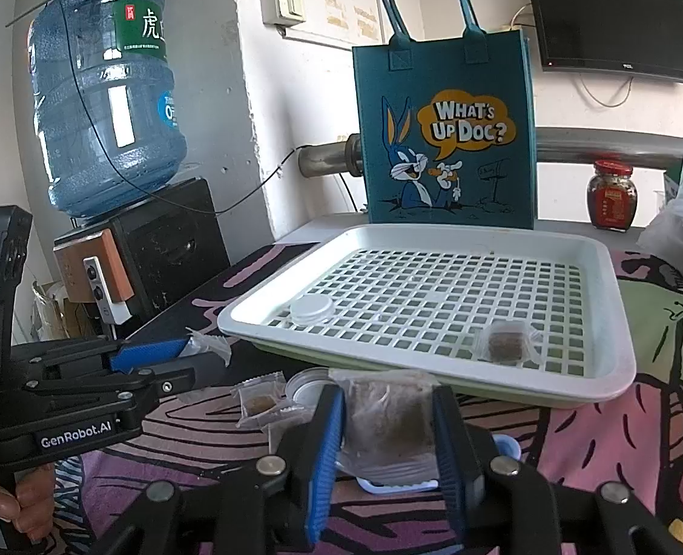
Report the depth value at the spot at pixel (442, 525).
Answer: Roughly 0.142 m
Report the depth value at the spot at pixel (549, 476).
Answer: Roughly 0.148 m
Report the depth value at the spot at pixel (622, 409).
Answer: Roughly 0.167 m
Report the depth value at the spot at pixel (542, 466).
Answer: Roughly 0.156 m
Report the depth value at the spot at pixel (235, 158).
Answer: Roughly 0.615 m
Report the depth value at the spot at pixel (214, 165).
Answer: Roughly 0.639 m
